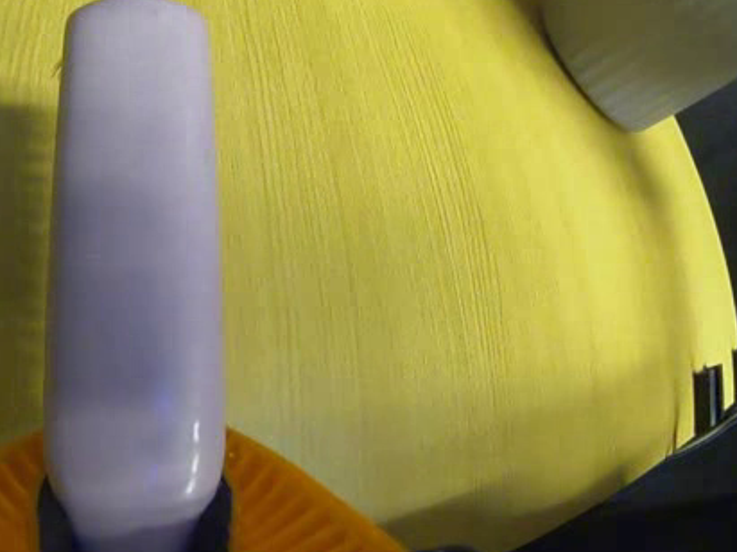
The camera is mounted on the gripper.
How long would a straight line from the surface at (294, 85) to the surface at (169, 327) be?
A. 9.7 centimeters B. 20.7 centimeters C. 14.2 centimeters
B
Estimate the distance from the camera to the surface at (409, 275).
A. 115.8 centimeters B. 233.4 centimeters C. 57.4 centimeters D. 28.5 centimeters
D
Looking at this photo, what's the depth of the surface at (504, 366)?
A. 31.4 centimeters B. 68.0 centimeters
A
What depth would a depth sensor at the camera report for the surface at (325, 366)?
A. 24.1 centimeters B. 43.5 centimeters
A
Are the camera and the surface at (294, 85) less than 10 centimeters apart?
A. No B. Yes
A
